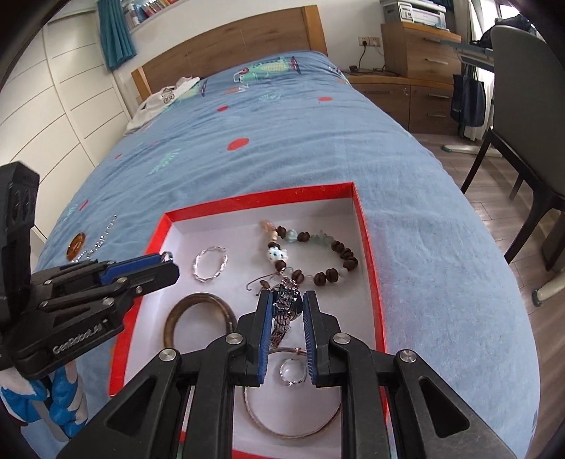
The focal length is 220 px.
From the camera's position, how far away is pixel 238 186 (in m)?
0.277

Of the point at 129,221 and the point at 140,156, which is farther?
the point at 140,156

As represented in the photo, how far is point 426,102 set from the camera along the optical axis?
1040 mm

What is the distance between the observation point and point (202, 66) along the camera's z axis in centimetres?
116.8

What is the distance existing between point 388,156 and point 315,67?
1.018 m

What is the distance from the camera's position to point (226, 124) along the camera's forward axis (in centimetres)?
49.4

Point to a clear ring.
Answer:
[293,371]

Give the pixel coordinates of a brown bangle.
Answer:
[182, 308]

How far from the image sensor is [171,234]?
225 millimetres

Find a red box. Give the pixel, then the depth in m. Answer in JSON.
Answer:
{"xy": [261, 198], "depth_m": 0.198}

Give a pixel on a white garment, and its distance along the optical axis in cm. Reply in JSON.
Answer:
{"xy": [162, 99], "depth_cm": 101.2}

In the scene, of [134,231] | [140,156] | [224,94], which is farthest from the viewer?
[224,94]

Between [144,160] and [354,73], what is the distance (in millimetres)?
1374

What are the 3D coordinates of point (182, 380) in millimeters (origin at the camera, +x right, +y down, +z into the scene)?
(-36, 48, 57)

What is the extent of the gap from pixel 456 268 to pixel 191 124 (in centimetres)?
76.2

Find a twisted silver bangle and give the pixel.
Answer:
(210, 268)

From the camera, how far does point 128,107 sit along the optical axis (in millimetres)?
1379

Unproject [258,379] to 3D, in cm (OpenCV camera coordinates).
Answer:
(-1.0, 4.6, 6.1)

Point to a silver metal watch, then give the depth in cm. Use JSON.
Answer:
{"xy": [286, 307], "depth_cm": 11.8}

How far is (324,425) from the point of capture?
10.1 centimetres

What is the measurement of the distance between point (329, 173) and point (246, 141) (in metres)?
0.216

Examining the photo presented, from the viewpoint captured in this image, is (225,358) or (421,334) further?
(421,334)

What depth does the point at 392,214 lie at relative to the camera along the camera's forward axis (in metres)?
0.195
